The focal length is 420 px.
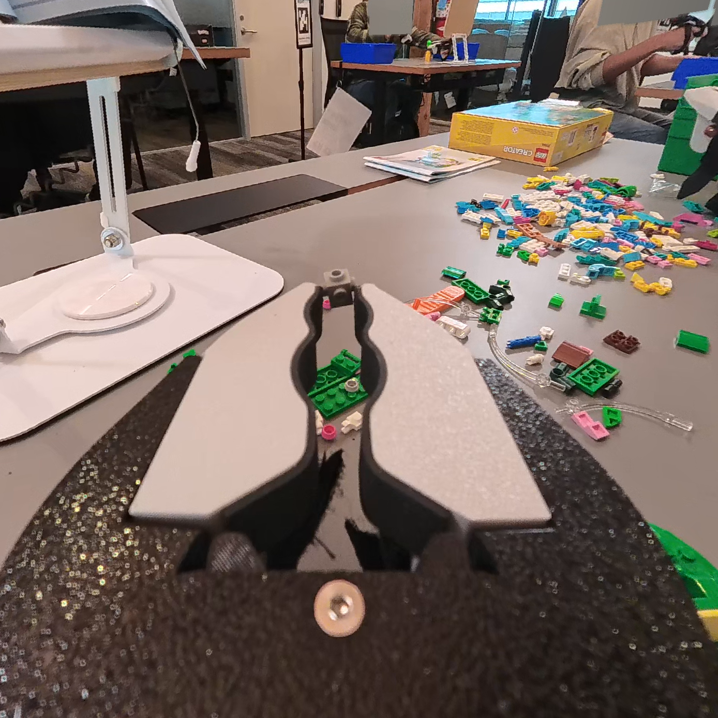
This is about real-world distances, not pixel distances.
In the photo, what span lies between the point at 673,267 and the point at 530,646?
45.1cm

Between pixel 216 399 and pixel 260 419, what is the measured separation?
0.011 metres

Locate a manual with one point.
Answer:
[429,161]

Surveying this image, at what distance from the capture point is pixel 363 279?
348 mm

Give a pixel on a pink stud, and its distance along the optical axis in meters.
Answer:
[328,431], 0.216 meters

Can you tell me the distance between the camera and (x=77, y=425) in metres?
0.210

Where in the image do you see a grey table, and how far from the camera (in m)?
[322, 241], 0.404 m

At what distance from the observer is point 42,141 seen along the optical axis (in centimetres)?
143.7

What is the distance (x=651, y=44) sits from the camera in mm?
1735

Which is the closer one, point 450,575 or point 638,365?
point 450,575

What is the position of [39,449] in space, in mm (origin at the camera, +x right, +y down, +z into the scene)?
(-156, 43, 198)

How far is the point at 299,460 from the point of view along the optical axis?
7.3cm

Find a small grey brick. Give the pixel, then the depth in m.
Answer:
[338, 285], 0.133 m

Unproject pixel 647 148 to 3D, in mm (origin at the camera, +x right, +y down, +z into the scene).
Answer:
(559, -417, 814)

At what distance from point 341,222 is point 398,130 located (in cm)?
288.2

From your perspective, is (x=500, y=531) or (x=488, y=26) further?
(x=488, y=26)

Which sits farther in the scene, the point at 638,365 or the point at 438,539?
the point at 638,365

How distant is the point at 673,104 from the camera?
187.8 centimetres

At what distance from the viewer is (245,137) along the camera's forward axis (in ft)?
12.864

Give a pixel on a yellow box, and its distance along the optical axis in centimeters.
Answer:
[531, 131], 65.6 centimeters

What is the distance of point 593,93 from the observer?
1.980 m

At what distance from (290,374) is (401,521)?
36mm

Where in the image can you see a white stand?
(63, 338)
